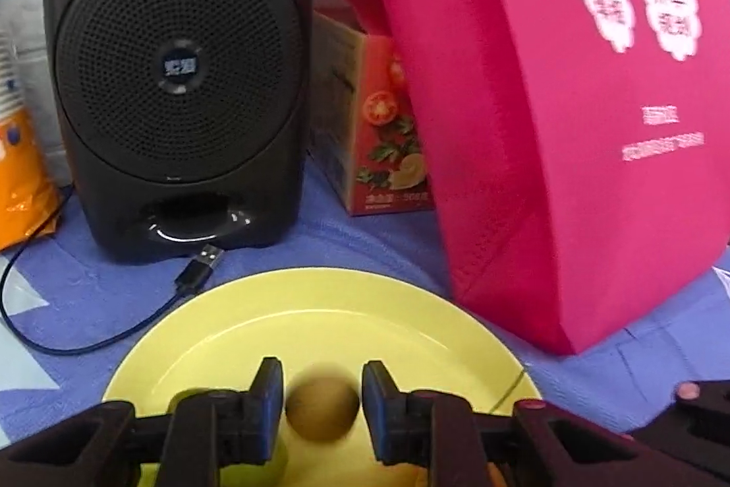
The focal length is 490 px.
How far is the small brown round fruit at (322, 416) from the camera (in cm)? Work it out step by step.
Physical size ≈ 2.8 cm
Edges: (321, 374), (324, 443)
Size in pixels = √((324 − 321)² + (443 − 374)²) = 69 px
Depth = focal length × physical size ÷ size in pixels = 490 × 2.8 ÷ 69 = 19.9 cm
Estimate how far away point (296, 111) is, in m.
0.238
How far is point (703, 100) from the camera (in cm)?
26.0
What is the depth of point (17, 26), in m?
0.260
